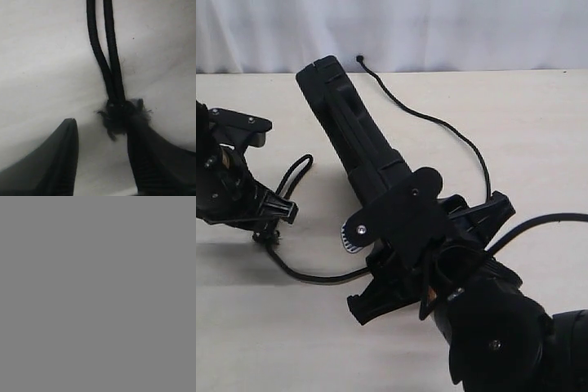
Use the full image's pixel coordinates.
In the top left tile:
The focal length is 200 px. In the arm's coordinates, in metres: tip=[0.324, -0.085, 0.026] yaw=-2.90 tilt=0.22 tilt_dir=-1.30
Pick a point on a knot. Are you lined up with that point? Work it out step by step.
Knot: pixel (118, 115)
Where the gripper would land: (103, 117)
Error right in the image: about 0.012 m
Error up in the image: about 0.003 m
Image right, in the arm's axes = (cos(yaw), sin(yaw)) = (cos(-2.90), sin(-2.90)) = (-0.971, -0.239)
Image up, in the arm's axes = (-sin(yaw), cos(yaw)) = (0.239, -0.971)
Move = error right * image right + error up * image up = 0.012 * (-0.971, -0.239) + 0.003 * (0.239, -0.971) = (-0.011, -0.006) m
New position = tip + move = (0.324, -0.085) + (-0.011, -0.006) = (0.313, -0.091) m
Length of the move = sqrt((-0.011)^2 + (-0.006)^2) = 0.013 m
Lined up (within 0.02 m)? 0.013 < 0.02, so yes
